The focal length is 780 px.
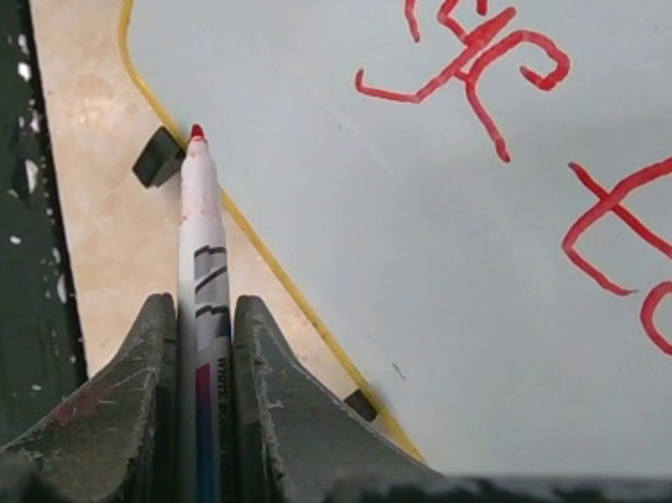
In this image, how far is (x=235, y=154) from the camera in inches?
12.56

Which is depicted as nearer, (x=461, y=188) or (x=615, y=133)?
(x=615, y=133)

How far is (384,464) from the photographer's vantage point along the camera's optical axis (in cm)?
7.5

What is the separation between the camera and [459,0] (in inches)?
8.65

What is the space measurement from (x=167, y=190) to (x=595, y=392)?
0.227m

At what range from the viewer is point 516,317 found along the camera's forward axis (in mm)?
244

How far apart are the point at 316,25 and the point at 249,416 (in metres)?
0.195

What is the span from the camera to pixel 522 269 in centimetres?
23.7

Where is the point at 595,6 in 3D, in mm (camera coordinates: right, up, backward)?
(62, 60, -194)

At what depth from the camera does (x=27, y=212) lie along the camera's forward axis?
393mm

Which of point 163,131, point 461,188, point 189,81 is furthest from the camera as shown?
point 163,131

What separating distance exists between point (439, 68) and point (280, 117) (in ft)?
0.253

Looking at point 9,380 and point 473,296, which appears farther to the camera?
point 9,380

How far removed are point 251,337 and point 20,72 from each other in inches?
13.90

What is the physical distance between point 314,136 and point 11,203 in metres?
0.202

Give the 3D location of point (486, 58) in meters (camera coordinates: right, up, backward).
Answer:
(0.041, 0.054, -0.220)

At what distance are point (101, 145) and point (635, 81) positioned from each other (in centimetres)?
27.8

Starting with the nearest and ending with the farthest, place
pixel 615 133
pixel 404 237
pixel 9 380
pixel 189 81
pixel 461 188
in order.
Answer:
1. pixel 615 133
2. pixel 461 188
3. pixel 404 237
4. pixel 189 81
5. pixel 9 380

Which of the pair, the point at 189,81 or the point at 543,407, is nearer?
the point at 543,407

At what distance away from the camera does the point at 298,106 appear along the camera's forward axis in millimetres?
281

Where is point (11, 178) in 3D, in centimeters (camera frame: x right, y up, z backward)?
(-17.5, 3.9, -39.7)

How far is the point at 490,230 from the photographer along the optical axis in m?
0.240

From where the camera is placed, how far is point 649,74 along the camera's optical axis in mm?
191
